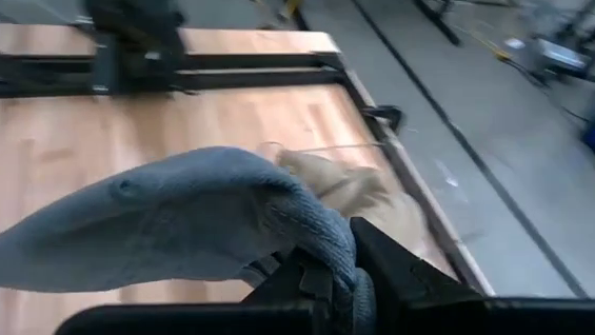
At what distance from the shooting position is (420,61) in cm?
249.0

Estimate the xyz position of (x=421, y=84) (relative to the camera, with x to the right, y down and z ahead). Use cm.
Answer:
(84.9, -56.4, 229.0)

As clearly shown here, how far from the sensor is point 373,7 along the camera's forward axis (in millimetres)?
2880

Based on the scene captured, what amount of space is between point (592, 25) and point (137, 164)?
12.751ft

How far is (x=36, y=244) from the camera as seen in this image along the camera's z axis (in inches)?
4.26

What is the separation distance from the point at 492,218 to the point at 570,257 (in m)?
0.412

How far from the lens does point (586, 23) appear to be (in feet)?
9.487

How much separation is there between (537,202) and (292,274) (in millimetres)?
2187

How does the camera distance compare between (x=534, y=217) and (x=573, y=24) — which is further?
(x=573, y=24)

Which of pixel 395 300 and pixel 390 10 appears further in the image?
pixel 390 10

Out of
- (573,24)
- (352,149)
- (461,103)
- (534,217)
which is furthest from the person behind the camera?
(573,24)

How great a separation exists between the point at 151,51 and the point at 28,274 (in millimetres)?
480

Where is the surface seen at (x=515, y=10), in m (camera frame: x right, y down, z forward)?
(2.348, -1.697, 3.551)

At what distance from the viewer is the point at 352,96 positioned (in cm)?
66.2

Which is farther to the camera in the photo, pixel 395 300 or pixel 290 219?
pixel 290 219

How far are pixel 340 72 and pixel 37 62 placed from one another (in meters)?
0.503

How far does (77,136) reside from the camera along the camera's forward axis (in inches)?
19.01

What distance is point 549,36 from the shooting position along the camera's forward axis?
114.99 inches

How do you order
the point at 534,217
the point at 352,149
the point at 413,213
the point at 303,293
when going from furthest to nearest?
the point at 534,217 > the point at 352,149 > the point at 413,213 > the point at 303,293

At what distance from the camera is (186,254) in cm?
11.7

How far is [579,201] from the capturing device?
187.3 cm

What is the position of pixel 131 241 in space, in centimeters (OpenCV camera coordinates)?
(-5.3, 2.4, 11.1)

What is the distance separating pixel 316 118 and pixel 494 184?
1620 mm
